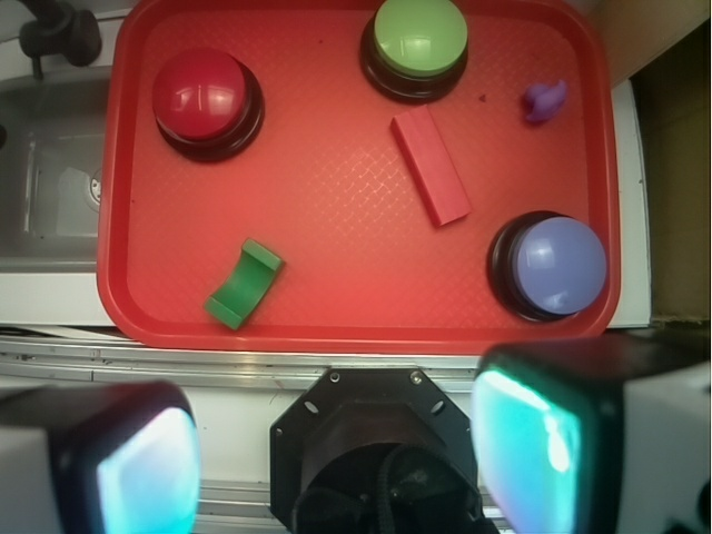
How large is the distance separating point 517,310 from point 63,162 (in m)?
0.402

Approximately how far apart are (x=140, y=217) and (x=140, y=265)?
4.0cm

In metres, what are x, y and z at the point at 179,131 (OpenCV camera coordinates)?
(-0.123, -0.109, 0.279)

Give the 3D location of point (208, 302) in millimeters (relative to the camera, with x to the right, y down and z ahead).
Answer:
(-98, 22, 275)

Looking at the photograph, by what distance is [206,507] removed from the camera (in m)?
0.286

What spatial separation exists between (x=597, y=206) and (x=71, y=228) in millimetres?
443

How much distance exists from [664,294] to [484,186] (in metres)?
0.185

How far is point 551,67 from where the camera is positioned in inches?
11.93

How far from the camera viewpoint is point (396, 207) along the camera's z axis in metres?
0.299

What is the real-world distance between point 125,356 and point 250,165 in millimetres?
188

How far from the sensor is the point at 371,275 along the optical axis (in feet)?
0.972

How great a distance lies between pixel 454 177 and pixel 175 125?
0.726ft

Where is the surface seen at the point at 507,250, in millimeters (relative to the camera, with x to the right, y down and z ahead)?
(129, -16, 277)

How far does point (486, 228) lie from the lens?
0.977ft

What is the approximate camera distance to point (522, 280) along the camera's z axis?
0.873 ft

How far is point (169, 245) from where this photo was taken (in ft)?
0.974

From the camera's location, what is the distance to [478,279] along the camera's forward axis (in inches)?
11.69

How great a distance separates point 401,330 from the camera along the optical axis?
29.4cm
